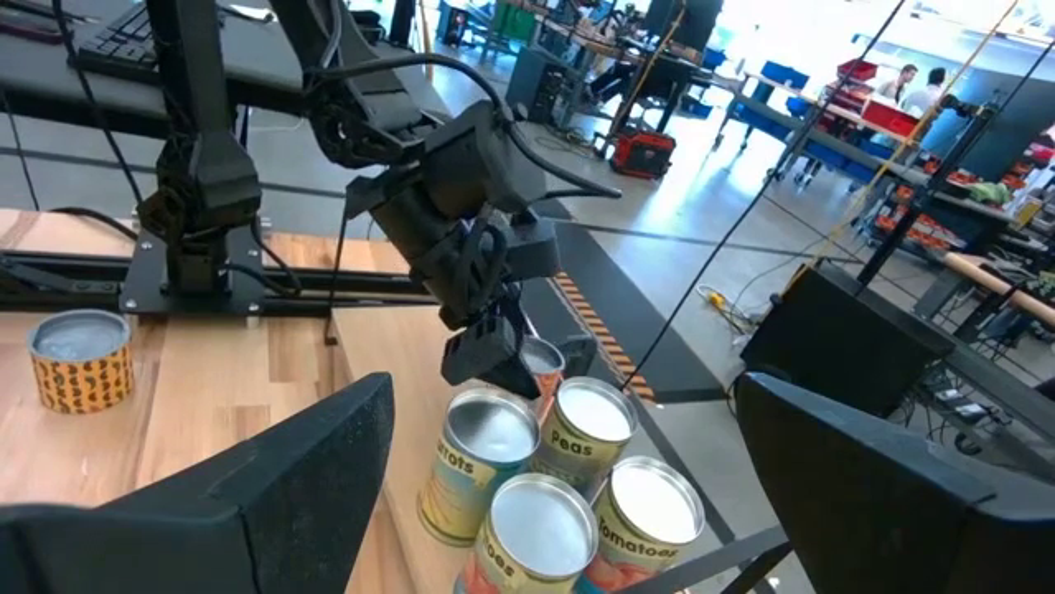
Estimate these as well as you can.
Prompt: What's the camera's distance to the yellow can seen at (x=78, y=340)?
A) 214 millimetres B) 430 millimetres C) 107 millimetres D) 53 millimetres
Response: B

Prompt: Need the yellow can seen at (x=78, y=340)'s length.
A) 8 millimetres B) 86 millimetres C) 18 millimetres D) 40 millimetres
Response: B

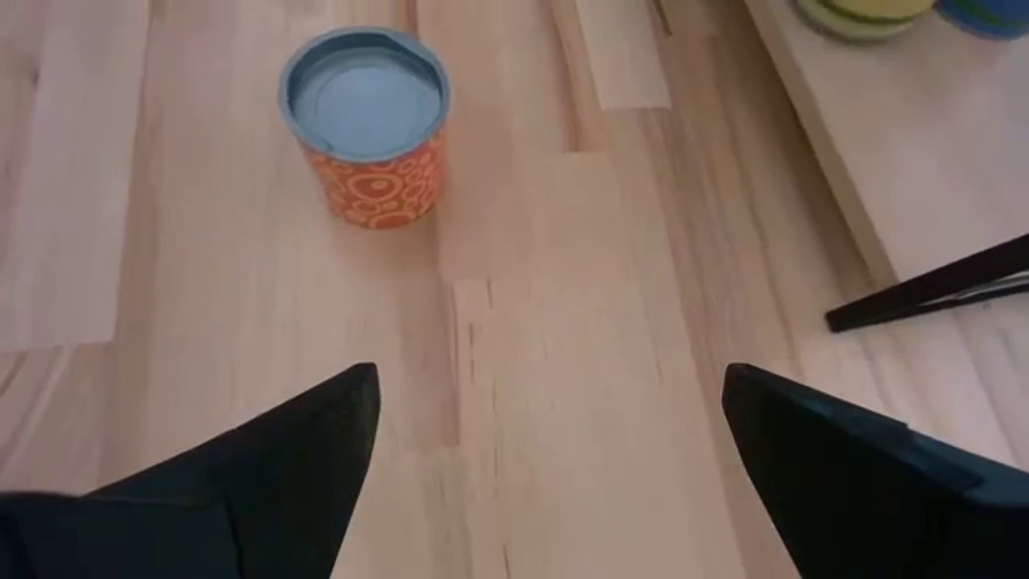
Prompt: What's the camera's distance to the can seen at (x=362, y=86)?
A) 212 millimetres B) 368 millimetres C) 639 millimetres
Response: A

